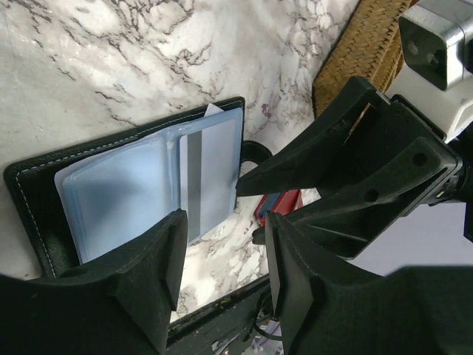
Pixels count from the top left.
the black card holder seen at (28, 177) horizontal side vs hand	left
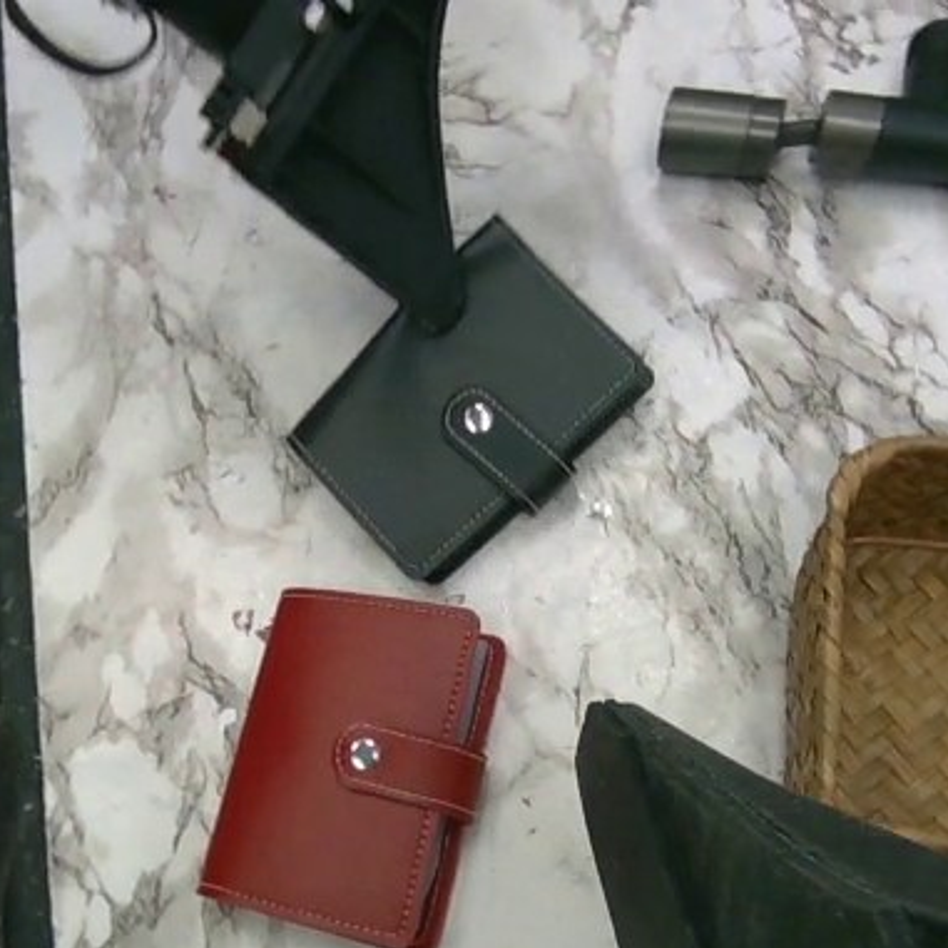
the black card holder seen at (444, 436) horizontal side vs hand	right
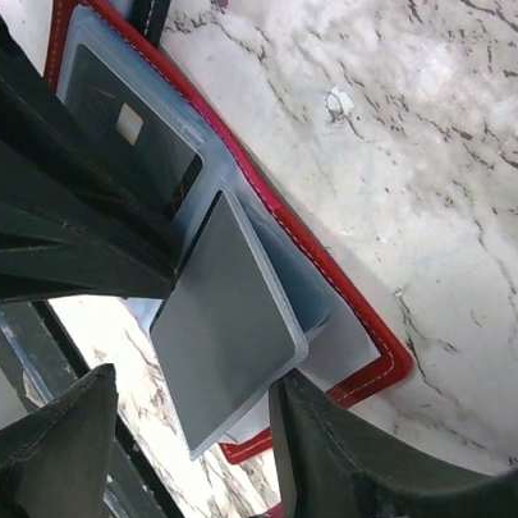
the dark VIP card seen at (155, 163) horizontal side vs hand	left
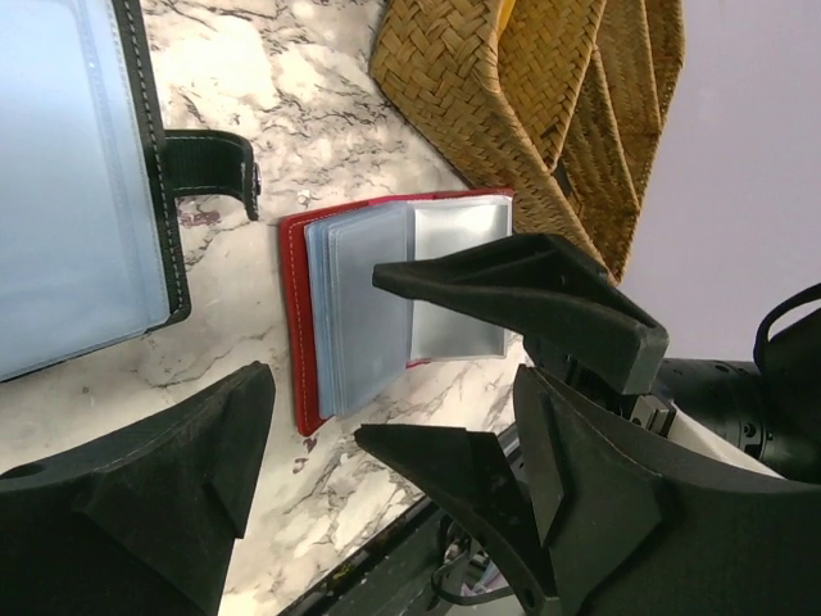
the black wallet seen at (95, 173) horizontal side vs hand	left
